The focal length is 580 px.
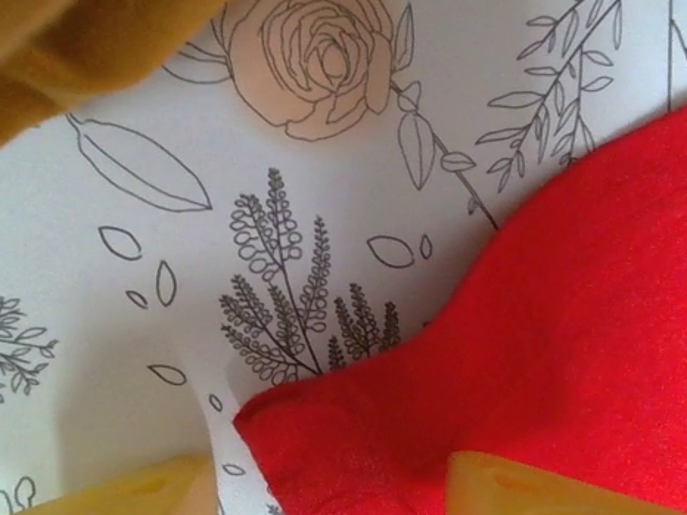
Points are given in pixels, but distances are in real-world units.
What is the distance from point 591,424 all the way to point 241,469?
69mm

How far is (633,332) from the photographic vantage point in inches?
4.50

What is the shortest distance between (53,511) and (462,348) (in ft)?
0.222

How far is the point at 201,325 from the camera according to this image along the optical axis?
88 mm

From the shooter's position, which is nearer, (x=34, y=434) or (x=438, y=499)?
(x=34, y=434)

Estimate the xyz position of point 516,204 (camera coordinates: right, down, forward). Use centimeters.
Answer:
(3.0, -0.9, 10.2)

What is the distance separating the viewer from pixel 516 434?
4.24 inches

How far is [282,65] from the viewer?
0.277 ft

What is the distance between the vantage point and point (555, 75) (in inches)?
3.91

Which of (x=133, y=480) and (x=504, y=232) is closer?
(x=133, y=480)

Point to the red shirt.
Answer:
[611,357]

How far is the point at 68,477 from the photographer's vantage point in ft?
0.280

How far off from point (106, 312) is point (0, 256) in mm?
16

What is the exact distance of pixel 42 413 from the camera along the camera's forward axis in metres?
0.082

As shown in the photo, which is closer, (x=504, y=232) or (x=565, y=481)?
(x=565, y=481)

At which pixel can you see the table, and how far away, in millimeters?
[111,341], 84 millimeters

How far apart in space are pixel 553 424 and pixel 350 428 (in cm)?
4.1

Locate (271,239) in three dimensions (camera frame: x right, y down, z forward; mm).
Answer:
(-11, -3, 89)

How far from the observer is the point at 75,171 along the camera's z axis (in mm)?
78
